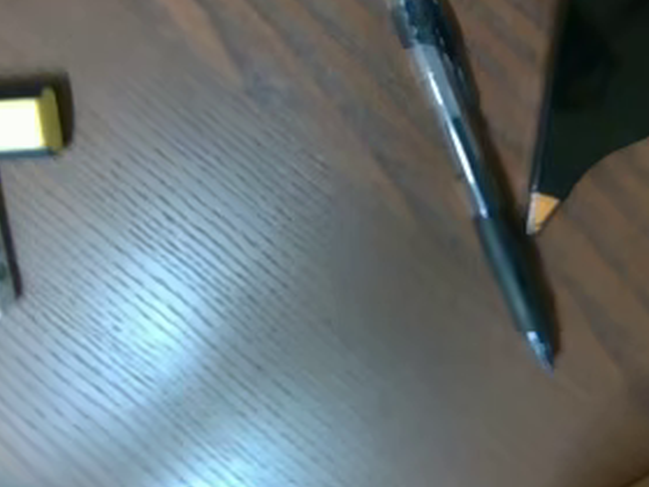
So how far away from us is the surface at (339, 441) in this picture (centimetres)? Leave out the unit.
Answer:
27.4
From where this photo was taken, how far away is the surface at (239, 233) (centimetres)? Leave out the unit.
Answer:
26.1
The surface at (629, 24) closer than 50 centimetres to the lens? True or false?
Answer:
true
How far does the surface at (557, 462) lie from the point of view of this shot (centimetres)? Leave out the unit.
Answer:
26.4
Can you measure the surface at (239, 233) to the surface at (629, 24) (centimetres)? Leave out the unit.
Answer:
13.3
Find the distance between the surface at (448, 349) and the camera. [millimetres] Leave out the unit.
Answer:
260
